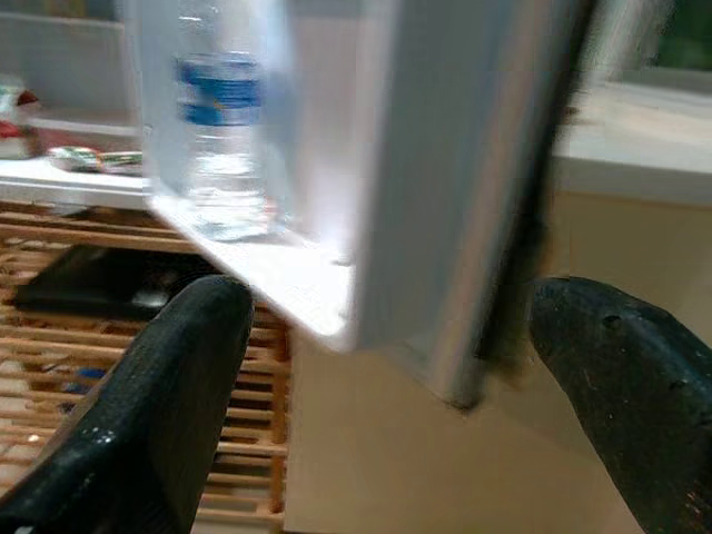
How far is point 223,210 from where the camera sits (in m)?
0.356

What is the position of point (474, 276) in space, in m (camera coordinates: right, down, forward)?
(0.064, 0.007, 0.244)

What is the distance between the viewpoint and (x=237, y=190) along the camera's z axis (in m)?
0.346

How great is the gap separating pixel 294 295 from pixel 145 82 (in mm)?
243

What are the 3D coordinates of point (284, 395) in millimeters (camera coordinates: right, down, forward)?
(-113, 204, 687)

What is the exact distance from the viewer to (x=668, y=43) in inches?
36.42

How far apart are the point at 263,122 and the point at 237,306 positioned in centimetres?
27.1

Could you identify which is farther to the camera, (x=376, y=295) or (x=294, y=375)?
(x=294, y=375)

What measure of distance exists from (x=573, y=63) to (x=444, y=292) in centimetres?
12.6

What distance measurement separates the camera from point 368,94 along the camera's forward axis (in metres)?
0.187

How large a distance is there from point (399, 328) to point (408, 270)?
0.121ft

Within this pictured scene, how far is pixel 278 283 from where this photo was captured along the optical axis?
0.325 m

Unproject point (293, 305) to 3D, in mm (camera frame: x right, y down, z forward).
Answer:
(-43, 28, 299)

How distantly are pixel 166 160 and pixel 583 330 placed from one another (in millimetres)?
424

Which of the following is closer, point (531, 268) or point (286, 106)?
point (531, 268)

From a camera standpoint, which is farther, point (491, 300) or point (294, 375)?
point (294, 375)

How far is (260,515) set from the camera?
85.9 cm

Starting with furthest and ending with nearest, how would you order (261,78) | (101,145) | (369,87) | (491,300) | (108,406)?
(101,145) > (261,78) > (491,300) > (369,87) > (108,406)

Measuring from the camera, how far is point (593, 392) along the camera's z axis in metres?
0.080

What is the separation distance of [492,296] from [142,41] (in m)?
0.353

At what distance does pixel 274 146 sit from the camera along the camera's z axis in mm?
348

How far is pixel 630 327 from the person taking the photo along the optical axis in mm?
70

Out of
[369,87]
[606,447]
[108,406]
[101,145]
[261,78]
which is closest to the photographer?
[108,406]
